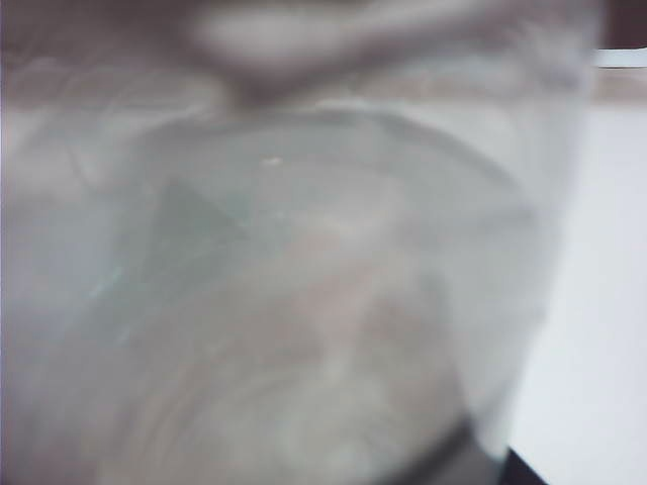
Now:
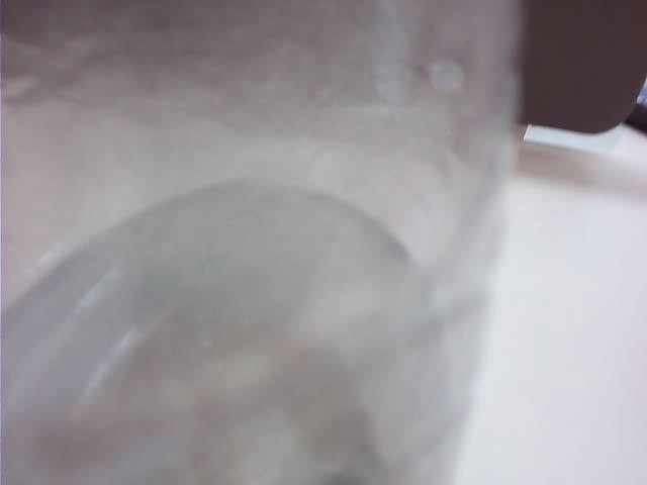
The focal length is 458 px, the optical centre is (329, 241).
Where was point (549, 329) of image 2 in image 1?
[614, 249]
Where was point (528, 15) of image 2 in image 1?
out of view
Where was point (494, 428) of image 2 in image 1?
[562, 351]
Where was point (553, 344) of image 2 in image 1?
[620, 262]
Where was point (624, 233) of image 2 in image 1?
out of view
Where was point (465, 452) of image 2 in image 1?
[532, 376]
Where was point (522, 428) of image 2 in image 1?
[592, 348]
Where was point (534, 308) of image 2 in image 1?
[596, 230]
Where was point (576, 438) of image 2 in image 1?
out of view
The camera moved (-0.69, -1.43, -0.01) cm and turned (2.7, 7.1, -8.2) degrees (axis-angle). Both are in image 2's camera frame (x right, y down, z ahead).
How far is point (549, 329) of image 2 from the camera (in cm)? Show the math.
Same point in image 1: (614, 249)
Lens distortion: small
Without the rotation = (614, 249) rotated by (-2.7, -7.1, 8.2) degrees = (536, 304)
Disparity in y = 304 − 329 = -25 px
Pixels from centre = 304 − 241 = 63 px
Depth = (focal length × move down − pixels from centre × move ahead) / disparity = (458 × (-1.43) − 63 × (-0.01)) / (-25) = (-654.94 − (-0.63)) / (-25) = -654.31 / (-25) = 26.2 cm
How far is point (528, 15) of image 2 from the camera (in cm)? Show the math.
Same point in image 1: out of view, so can't triangulate
Estimated depth ≈ 43.2 cm
